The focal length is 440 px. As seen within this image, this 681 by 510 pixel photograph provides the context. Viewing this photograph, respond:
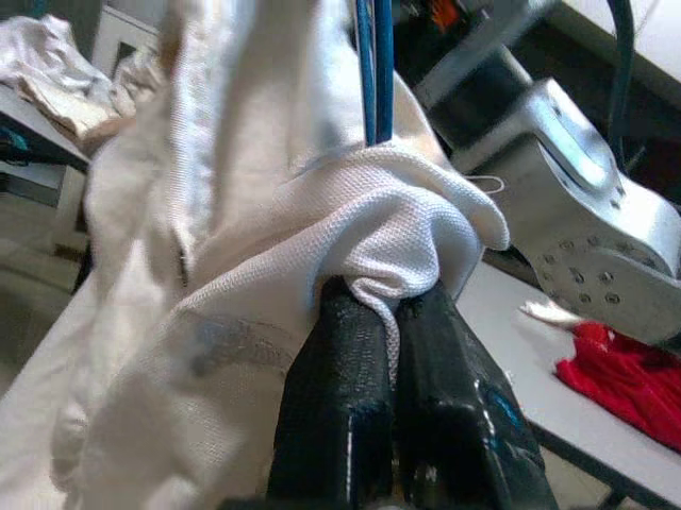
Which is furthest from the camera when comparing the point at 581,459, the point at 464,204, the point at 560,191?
the point at 581,459

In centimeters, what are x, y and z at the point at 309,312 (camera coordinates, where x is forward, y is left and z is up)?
(7.8, 0.6, -1.0)

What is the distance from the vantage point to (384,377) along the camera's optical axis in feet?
0.20

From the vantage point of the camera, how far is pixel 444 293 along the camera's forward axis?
7.8cm

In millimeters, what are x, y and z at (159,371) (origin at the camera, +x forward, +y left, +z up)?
(97, 42, -26)

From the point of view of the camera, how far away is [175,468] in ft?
0.33

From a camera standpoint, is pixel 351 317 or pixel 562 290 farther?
pixel 562 290

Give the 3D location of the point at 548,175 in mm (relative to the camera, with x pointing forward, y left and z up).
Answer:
(166, -79, 31)

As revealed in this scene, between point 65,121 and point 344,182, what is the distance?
579 millimetres

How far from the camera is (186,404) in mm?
98

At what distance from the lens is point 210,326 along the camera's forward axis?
0.09 meters

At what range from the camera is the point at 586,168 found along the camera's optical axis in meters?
0.17

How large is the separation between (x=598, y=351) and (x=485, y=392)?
21.17 inches

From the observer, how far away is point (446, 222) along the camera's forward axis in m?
0.08

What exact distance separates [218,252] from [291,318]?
3.1 centimetres

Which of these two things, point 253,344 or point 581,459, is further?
point 581,459

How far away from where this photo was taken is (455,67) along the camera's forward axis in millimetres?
156

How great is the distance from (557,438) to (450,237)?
1.212 feet

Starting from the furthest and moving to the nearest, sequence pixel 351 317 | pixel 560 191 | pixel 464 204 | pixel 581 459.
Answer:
1. pixel 581 459
2. pixel 560 191
3. pixel 464 204
4. pixel 351 317

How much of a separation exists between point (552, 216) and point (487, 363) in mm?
129

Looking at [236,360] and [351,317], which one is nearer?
[351,317]

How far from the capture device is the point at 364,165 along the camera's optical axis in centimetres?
7.9
